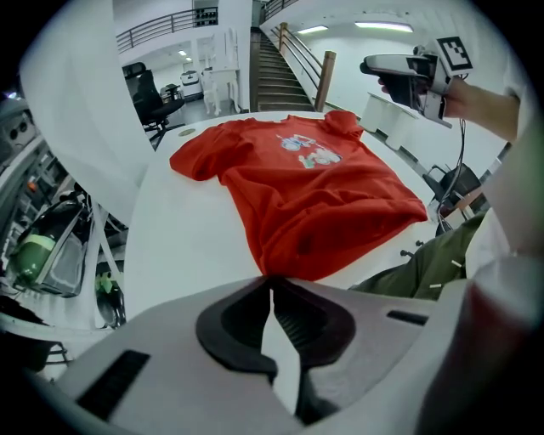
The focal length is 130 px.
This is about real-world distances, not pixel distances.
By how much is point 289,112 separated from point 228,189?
0.51 m

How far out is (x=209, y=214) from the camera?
6.75 inches

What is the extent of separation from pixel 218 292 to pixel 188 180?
0.699ft

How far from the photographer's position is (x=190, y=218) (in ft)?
0.55

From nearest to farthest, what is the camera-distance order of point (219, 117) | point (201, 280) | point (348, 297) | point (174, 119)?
point (348, 297), point (201, 280), point (219, 117), point (174, 119)

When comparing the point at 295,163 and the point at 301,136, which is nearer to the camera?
the point at 295,163

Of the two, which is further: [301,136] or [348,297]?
[301,136]

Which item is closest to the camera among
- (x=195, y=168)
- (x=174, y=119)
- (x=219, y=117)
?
(x=195, y=168)

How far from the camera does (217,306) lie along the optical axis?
61 millimetres

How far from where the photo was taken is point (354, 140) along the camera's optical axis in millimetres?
318

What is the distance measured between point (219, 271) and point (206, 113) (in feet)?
9.74

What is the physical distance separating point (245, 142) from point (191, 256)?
0.21 m

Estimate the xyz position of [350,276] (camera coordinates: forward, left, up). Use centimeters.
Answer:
(13.5, -9.9, -7.5)

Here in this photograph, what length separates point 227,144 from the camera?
0.650 feet

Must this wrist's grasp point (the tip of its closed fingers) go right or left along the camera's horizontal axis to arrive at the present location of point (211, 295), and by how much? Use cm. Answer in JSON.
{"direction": "left", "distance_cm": 4.6}

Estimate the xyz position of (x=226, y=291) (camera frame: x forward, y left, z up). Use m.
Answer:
(0.076, 0.029, -0.051)

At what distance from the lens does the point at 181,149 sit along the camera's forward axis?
0.21m

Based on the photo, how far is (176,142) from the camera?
0.974ft

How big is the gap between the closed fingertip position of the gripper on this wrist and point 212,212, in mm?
124

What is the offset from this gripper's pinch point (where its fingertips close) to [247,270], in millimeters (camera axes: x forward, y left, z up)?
(25, 33, -7)

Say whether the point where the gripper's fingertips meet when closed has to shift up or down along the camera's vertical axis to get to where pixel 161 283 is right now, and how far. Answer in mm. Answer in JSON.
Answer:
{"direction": "down", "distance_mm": 28}

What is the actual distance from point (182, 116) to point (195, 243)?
10.740 feet

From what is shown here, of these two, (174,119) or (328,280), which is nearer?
(328,280)

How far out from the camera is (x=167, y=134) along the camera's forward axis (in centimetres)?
33.5

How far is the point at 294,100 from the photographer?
2.05 metres

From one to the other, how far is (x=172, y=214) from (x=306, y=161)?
0.26m

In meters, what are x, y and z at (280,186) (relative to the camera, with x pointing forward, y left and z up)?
(0.184, -0.015, 0.043)
